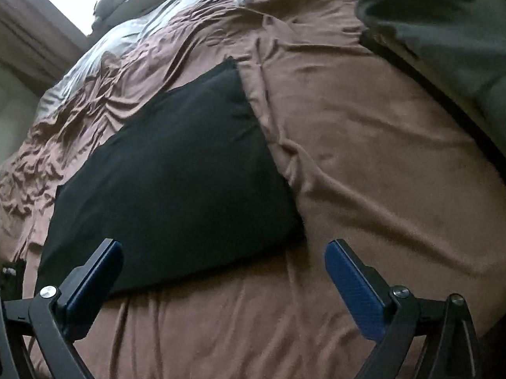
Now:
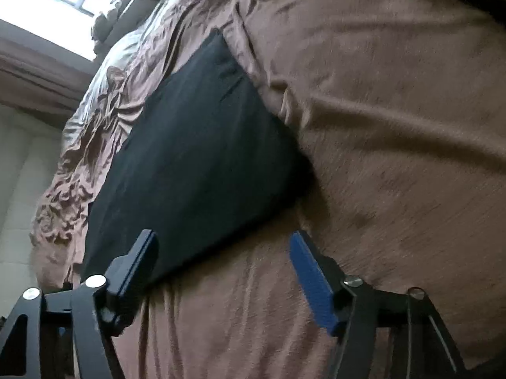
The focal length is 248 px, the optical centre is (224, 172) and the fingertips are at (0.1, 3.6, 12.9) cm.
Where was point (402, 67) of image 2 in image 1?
[391, 168]
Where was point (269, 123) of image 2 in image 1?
[277, 178]
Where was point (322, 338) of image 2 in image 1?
[293, 349]
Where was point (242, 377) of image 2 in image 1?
[224, 377]
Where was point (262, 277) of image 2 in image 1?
[250, 301]
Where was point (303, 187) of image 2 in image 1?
[294, 240]
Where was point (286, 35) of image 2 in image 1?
[303, 100]
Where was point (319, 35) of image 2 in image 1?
[332, 112]
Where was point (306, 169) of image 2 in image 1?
[299, 227]
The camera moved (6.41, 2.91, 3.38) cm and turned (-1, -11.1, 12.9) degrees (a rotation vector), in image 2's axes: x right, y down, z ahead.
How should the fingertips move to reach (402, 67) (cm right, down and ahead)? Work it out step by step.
In image 1: (391, 168)
Lens distortion: too large to triangulate
Depth by eye: about 13.2 cm
Right of the camera: about 12.8 cm
Down from the camera: about -7.5 cm
Offset = (right, down, depth) - fingertips = (12.8, -7.5, 13.2) - (0.1, 3.6, 12.9) = (12.7, -11.1, 0.3) cm
Between the fingers? no
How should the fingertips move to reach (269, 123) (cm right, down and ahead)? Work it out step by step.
In image 1: (277, 178)
Lens distortion: small
With the camera's turn undone = (277, 178) rotated by (1, 11.1, -12.9) degrees = (329, 156)
Shift in x = 329 - 269 = 60 px
Pixels from centre = 329 - 224 = 105 px
Depth = (focal length * move right - pixels from centre * move ahead) / shift = (248 * 6.41 - 105 * 3.38) / 60 = (1589.68 - 354.9) / 60 = 1234.78 / 60 = 20.6 cm
Right of the camera = (x - centre x) * depth / focal length = (269 - 224) * 20.6 / 248 = 3.7 cm
Down from the camera = (y - centre y) * depth / focal length = (123 - 172) * 20.6 / 248 = -4.1 cm
Offset = (right, down, depth) - fingertips = (3.7, -4.1, 20.6) - (0.1, 3.6, 12.9) = (3.6, -7.7, 7.7) cm
Between the fingers? no
